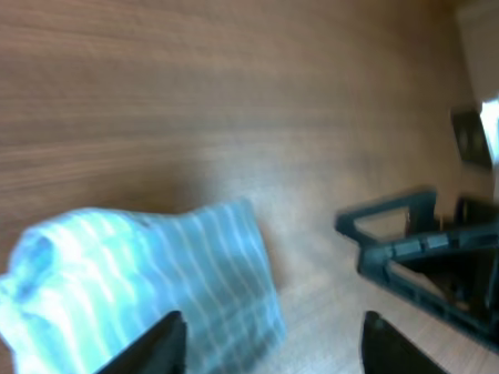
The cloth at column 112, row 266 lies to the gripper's left.
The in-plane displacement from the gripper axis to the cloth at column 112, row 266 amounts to 77 millimeters left and 31 millimeters down.
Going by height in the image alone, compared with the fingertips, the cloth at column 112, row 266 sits higher.
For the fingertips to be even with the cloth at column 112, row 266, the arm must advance 68 millimeters.
